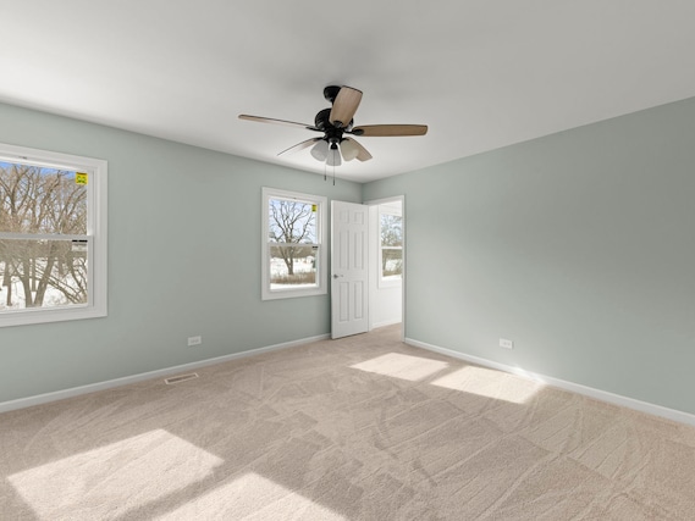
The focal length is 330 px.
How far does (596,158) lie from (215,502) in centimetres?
390

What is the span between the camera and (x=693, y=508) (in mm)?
1719

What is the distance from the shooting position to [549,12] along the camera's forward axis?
171cm

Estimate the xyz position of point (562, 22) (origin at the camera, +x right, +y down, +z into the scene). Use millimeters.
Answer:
(1147, -1272, 1780)

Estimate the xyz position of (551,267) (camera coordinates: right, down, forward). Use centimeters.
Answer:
(204, 7, 333)

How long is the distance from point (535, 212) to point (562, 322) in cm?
113

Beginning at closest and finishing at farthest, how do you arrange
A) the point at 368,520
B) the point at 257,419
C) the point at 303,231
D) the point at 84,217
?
the point at 368,520 < the point at 257,419 < the point at 84,217 < the point at 303,231

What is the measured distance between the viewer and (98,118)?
2953 millimetres

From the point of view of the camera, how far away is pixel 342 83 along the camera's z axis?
2.38 meters

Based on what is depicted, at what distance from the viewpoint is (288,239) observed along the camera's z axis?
4631 mm

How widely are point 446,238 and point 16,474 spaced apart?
4.29 metres

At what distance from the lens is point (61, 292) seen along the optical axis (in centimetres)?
297

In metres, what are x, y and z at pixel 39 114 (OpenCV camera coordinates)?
(-2.66, -1.26, 2.79)

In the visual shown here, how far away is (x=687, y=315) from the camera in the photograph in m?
2.59

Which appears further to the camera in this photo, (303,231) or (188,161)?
(303,231)

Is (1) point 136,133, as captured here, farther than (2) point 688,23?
Yes

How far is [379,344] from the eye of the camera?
4.73 m

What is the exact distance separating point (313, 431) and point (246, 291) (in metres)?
2.18

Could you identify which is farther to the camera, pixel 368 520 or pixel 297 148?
pixel 297 148

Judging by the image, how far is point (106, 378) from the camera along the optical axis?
3.11m

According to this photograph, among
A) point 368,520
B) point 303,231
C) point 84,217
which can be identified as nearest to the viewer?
point 368,520

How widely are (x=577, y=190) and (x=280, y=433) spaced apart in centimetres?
336

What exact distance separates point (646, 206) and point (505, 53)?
6.13ft
